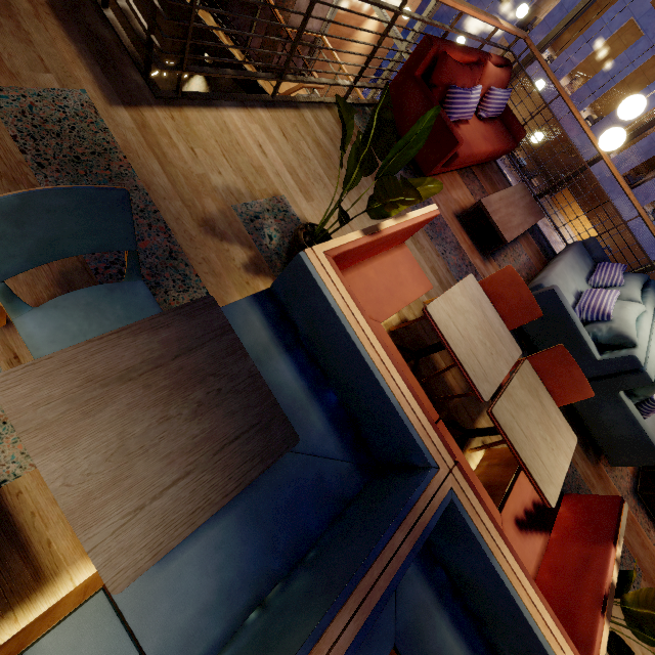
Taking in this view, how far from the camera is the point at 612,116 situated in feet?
54.6

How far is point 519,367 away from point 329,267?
1.50 meters

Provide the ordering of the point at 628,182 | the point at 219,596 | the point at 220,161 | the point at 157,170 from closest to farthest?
the point at 219,596 < the point at 157,170 < the point at 220,161 < the point at 628,182

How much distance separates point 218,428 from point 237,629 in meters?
0.76

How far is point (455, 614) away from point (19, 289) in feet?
8.75

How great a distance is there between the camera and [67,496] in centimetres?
83

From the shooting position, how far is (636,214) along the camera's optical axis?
17484 millimetres

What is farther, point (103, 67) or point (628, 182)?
point (628, 182)

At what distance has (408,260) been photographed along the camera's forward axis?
8.13 ft

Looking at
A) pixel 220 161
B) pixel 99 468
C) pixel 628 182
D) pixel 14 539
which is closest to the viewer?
pixel 99 468

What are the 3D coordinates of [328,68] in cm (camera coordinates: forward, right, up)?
(882, 1, 699)

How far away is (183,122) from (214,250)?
1064 millimetres

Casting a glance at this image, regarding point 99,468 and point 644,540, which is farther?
point 644,540

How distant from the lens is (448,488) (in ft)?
4.74

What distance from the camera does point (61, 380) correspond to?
0.91 m

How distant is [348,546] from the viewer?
4.10ft

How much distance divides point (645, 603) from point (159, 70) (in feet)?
13.7

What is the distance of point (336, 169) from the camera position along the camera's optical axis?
314 centimetres

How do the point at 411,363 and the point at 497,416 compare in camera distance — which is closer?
the point at 497,416

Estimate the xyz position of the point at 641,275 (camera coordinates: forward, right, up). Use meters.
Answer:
(4.34, 4.16, 0.69)

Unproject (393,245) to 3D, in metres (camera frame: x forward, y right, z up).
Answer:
(2.34, 0.47, 0.59)

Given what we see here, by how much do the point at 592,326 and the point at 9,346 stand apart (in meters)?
4.69

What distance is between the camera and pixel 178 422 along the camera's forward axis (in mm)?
1020
